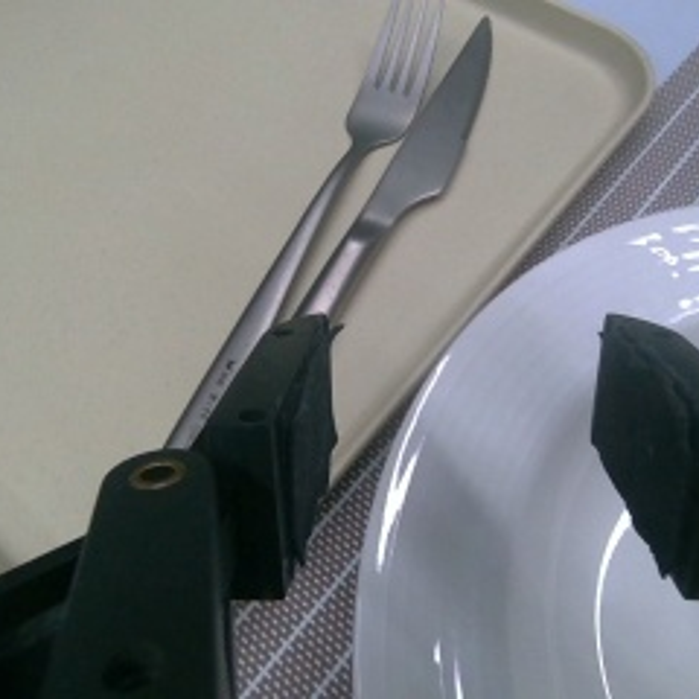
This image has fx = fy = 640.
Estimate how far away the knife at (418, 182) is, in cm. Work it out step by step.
Physical span ≈ 1.8 cm
Edge pixels: (392, 167), (437, 194)
Apparent span = √((437 - 392)² + (194 - 167)²) = 52 px
Depth = focal length · physical span / apparent span = 640 · 1.8 / 52 = 22.2 cm
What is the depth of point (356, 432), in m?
0.168
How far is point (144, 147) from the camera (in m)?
0.222
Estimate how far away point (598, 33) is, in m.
0.236
